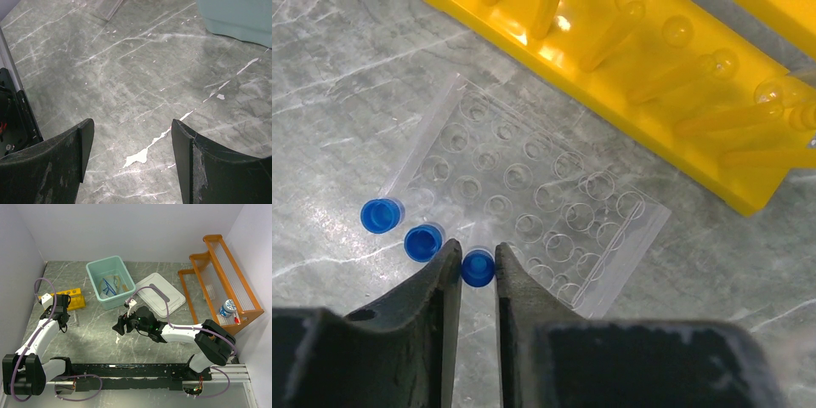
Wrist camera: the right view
What's the depth to the blue cap at x=478, y=269? Give it in cm.
Answer: Around 13.0 centimeters.
